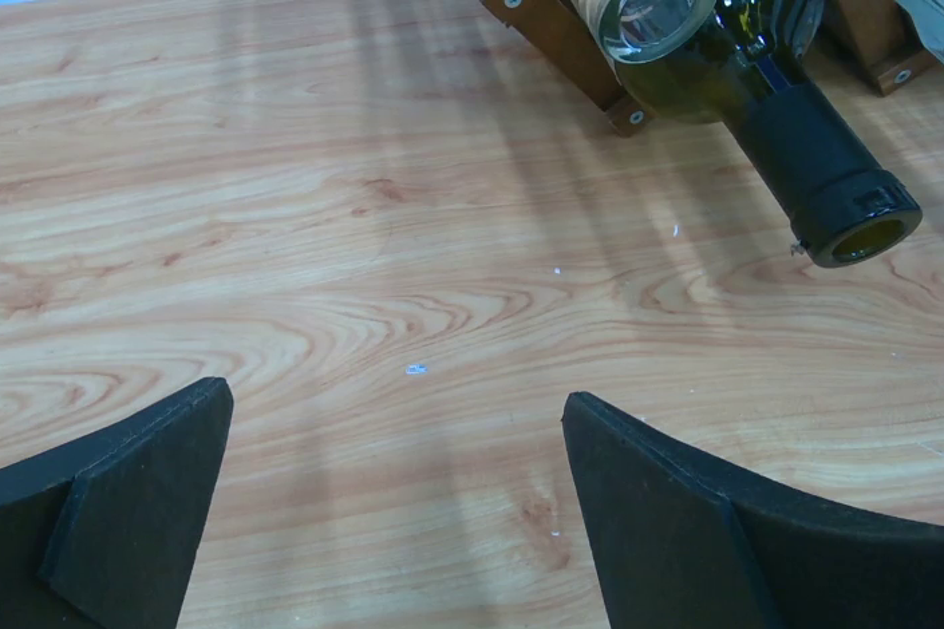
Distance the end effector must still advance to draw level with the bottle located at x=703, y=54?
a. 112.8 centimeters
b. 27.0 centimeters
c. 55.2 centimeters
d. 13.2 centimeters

d

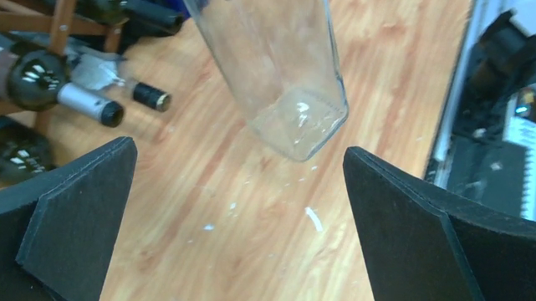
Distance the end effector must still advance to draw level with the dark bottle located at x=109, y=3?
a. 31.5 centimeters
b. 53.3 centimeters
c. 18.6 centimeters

a

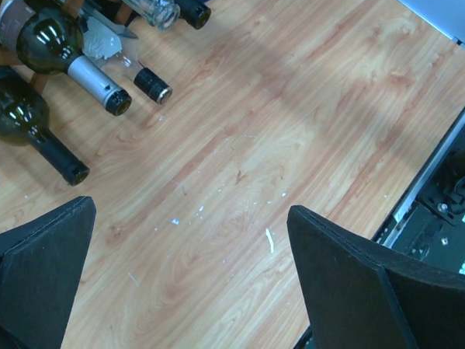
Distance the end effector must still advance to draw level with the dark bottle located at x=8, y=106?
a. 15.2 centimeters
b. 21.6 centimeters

b

